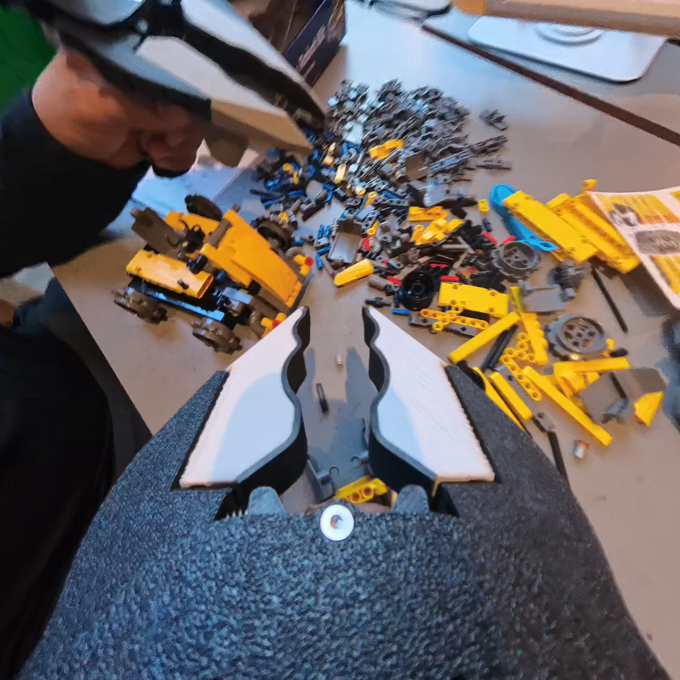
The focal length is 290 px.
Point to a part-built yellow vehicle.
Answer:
(217, 272)

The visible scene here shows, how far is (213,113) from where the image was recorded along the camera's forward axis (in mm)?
169

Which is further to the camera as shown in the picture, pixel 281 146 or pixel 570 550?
pixel 281 146

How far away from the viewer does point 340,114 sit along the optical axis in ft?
1.15

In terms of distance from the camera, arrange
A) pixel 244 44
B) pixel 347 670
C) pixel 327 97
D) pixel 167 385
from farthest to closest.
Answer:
pixel 327 97, pixel 167 385, pixel 244 44, pixel 347 670

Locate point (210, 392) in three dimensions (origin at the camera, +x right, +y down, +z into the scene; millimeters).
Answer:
(-39, 16, 85)

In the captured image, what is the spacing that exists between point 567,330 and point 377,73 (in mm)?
411

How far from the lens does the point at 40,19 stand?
146 mm

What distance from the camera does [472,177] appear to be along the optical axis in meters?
0.31

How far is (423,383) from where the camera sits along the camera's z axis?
8.9cm

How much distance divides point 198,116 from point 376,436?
211 mm

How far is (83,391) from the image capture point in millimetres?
309

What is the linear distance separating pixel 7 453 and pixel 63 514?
7.1cm

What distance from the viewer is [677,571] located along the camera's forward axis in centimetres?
17.9

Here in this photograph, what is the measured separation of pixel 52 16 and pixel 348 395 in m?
0.27

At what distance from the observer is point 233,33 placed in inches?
7.14

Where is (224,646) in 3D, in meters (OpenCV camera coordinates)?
(-0.016, 0.041, 0.038)

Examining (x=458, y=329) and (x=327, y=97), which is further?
(x=327, y=97)
